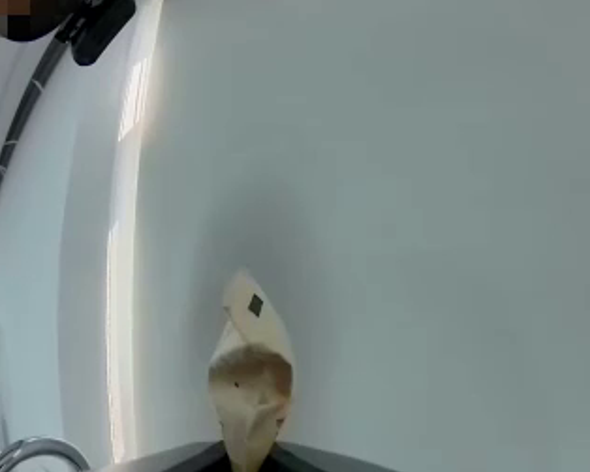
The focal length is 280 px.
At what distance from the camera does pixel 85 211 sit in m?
0.53

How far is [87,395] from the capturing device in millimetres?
410

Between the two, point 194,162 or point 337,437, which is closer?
point 337,437

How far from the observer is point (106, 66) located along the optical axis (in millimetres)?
678

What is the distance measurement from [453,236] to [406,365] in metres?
0.15

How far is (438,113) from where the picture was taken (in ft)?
1.16

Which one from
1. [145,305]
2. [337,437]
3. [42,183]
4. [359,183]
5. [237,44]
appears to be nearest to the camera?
[337,437]

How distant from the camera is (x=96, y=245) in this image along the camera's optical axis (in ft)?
1.76

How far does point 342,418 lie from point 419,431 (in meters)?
0.09

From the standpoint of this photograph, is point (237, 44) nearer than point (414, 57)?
No

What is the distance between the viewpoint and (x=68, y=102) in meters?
0.70

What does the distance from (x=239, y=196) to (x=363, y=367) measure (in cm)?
32.2

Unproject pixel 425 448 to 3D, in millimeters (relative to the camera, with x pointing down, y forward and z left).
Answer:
(225, 252, -156)

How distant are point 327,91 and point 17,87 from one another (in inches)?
72.94

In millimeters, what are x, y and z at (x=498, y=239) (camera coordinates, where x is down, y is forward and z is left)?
(-4, 288, -222)

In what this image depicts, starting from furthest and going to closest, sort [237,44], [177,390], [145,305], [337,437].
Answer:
1. [237,44]
2. [145,305]
3. [177,390]
4. [337,437]

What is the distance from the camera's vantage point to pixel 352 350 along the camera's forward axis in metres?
0.32

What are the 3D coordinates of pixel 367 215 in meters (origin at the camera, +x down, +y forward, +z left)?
(-0.027, 0.363, -0.091)

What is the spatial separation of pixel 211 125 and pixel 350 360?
1.630ft

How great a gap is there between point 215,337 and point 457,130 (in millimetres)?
447

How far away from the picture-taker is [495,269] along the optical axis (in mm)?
281

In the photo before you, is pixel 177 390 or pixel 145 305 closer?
pixel 177 390

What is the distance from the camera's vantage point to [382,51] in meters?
0.42
